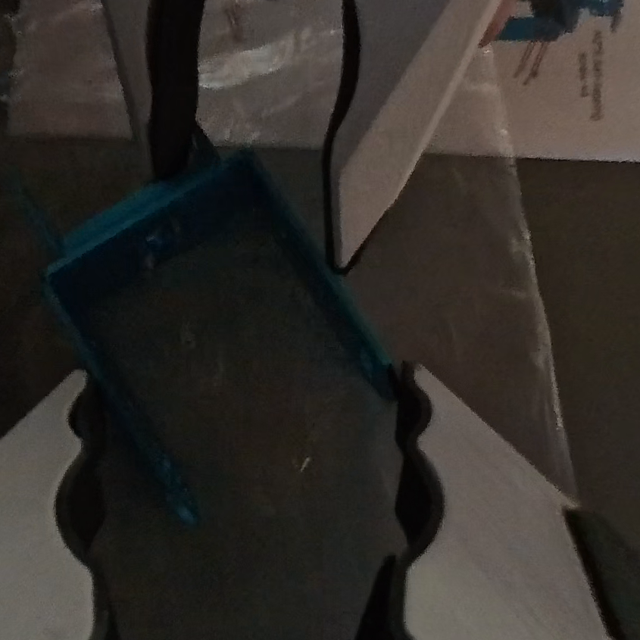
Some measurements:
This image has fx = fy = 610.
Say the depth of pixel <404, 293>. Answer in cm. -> 16.5 centimeters
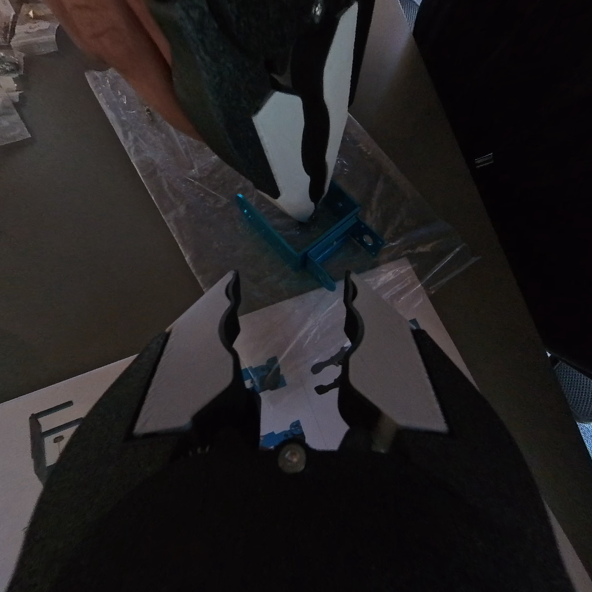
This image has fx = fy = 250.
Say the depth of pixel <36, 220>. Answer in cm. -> 17.8 centimeters
